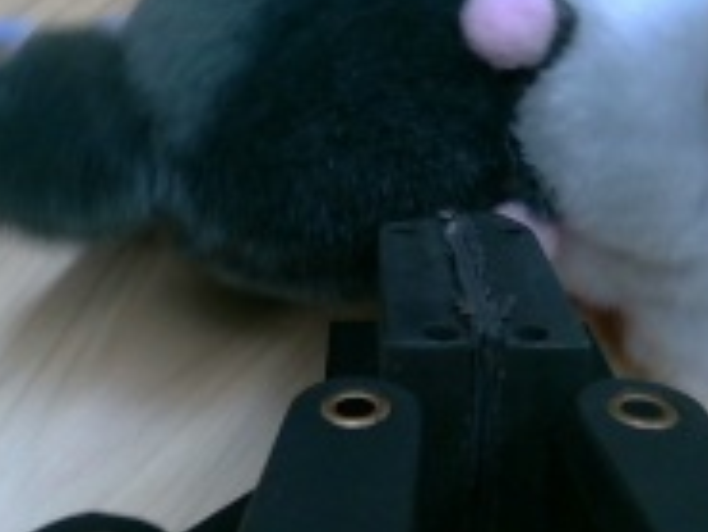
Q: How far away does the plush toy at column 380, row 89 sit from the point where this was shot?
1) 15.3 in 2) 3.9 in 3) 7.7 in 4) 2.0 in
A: 2) 3.9 in
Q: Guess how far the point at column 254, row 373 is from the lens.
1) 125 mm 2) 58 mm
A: 1) 125 mm
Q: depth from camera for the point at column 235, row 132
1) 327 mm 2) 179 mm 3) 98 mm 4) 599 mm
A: 3) 98 mm
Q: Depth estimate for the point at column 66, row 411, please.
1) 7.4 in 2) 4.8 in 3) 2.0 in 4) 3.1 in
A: 2) 4.8 in
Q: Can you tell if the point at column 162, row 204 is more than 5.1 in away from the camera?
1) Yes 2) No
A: 2) No
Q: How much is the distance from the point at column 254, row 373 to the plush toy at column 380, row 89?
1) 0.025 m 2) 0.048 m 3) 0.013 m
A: 2) 0.048 m
